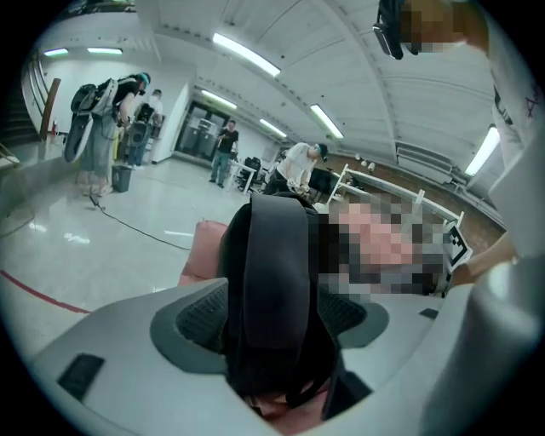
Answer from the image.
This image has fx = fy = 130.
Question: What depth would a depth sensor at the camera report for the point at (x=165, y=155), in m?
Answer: 3.29 meters.

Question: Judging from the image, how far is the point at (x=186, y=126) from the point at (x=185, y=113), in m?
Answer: Estimated: 0.52 meters.

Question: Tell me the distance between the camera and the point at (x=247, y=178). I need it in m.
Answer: Looks like 4.12 meters.

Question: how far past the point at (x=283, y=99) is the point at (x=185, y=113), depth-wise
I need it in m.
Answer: The point at (x=185, y=113) is 0.82 meters farther back.

